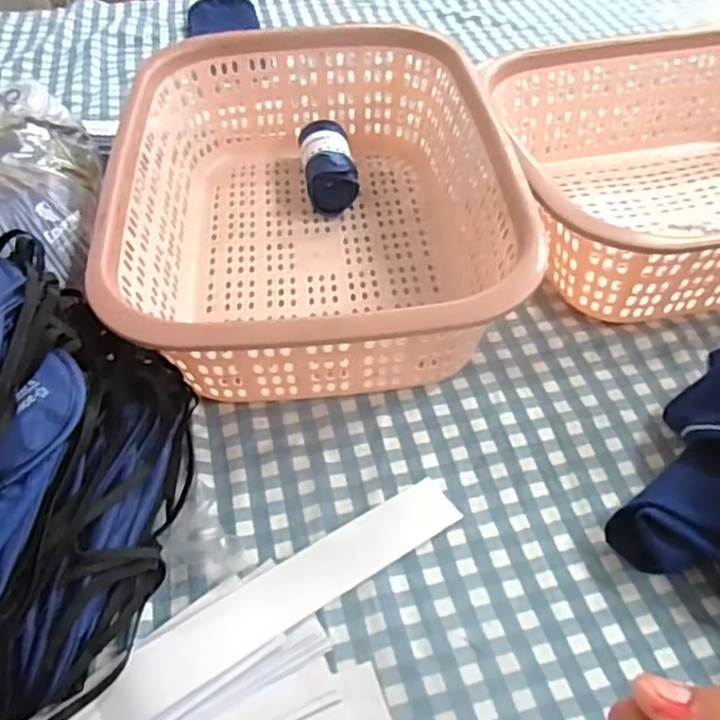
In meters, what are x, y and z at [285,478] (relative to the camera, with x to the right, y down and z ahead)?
(-0.047, 0.074, 0.434)

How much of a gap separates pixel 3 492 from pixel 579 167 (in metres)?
0.552

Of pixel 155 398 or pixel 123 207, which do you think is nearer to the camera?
pixel 155 398

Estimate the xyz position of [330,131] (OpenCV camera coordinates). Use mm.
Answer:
(-26, -206, 622)

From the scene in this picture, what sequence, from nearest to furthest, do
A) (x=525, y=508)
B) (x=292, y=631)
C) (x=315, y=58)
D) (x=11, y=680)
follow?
(x=11, y=680) → (x=292, y=631) → (x=525, y=508) → (x=315, y=58)

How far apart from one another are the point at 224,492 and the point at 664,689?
0.895 feet

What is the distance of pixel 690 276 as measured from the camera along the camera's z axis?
0.468 metres

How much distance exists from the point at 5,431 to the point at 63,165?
0.869 ft

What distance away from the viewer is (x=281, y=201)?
618mm

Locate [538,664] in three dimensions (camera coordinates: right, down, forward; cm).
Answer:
(9.3, 15.8, 36.0)

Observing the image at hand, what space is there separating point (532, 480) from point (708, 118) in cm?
45.1

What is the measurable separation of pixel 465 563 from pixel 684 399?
0.598 feet

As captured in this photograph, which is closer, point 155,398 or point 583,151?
point 155,398

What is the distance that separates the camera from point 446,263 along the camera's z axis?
55.6 cm

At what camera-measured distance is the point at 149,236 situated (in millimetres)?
489

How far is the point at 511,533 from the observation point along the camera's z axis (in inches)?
16.15

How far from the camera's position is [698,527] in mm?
373

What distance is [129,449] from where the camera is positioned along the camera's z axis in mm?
365

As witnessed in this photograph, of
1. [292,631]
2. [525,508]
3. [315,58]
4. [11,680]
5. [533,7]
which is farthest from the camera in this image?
[533,7]

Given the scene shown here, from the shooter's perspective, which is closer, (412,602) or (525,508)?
(412,602)

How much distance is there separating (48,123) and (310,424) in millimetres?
307

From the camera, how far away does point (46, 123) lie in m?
0.524

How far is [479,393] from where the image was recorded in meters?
0.481
